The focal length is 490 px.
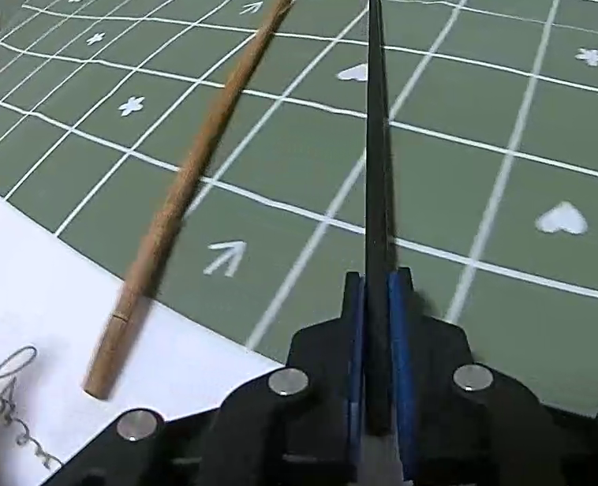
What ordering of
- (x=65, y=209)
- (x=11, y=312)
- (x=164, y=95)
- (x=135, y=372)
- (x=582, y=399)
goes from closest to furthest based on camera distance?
(x=582, y=399), (x=135, y=372), (x=11, y=312), (x=65, y=209), (x=164, y=95)

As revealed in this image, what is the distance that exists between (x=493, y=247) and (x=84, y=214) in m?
0.15

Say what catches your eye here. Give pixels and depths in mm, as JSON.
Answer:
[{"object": "green checked tablecloth", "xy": [534, 110], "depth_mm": 169}, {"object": "wooden chopstick", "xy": [185, 179], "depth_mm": 177}, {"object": "black chopstick", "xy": [377, 140], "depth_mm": 169}]

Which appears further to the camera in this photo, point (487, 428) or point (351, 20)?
point (351, 20)

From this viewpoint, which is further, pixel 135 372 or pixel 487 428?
pixel 135 372

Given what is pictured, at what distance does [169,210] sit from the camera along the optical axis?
6.64 inches

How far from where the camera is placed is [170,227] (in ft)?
0.55

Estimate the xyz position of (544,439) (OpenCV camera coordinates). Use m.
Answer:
(0.036, 0.032, 0.064)

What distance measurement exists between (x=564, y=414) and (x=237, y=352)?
3.50 inches

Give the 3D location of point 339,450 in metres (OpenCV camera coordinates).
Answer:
(0.005, 0.033, 0.073)

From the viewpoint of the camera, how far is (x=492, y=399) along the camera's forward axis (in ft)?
0.24

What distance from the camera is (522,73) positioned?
183 mm

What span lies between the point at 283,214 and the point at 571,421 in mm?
113

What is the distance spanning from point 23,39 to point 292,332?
339mm

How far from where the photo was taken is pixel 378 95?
0.19m

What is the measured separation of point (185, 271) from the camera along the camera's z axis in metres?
0.16

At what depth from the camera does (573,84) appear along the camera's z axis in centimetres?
17.3

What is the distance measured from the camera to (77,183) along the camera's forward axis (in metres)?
0.19
